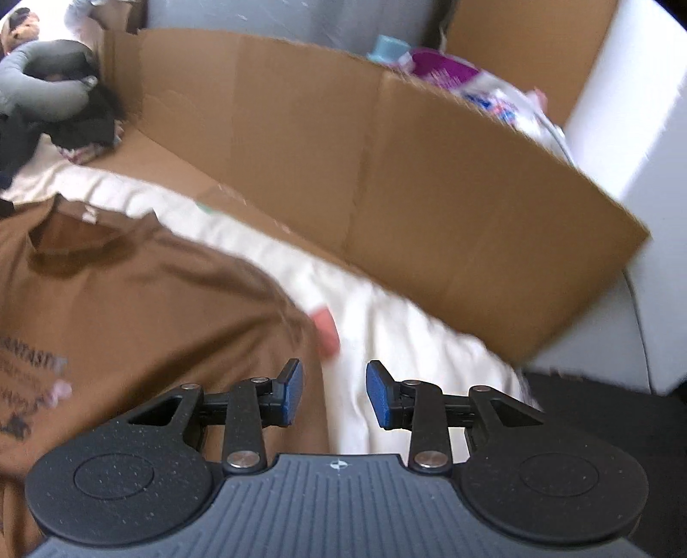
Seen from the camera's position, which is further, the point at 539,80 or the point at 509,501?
the point at 539,80

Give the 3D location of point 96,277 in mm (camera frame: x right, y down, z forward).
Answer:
(-245, -14, 247)

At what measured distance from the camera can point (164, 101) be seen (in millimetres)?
385

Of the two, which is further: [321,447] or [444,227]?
[444,227]

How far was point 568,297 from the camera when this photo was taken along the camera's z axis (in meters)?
0.248

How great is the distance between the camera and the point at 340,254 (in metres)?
0.373

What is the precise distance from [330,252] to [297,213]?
0.200 feet

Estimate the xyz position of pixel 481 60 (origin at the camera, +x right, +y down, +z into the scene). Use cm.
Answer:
(23.2, -39.6, 40.6)

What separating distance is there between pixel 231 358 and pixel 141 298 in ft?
0.348

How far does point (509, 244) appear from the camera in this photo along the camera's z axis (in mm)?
255

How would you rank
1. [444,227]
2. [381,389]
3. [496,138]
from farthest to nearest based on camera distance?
[444,227], [496,138], [381,389]

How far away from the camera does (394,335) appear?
29.1cm

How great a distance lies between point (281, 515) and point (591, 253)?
28.6 centimetres

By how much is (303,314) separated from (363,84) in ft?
0.706

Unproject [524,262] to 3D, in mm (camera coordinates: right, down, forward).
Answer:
(161, -26, 255)

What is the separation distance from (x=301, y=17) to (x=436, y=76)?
185mm

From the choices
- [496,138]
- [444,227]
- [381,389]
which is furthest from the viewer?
[444,227]

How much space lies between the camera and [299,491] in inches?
1.86

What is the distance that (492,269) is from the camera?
0.278 meters

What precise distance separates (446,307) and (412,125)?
7.49 inches

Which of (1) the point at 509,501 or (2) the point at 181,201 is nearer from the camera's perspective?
(1) the point at 509,501

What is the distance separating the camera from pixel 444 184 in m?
0.255

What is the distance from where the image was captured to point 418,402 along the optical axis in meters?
0.082
